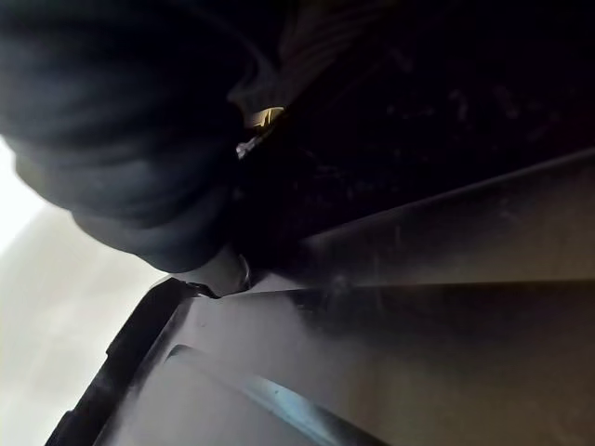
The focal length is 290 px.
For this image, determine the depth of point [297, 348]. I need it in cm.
The depth is 8.6cm.

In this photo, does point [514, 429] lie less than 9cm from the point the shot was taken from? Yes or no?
yes

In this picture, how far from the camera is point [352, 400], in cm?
Around 6.6cm.

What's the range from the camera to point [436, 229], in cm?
6.8cm or so.

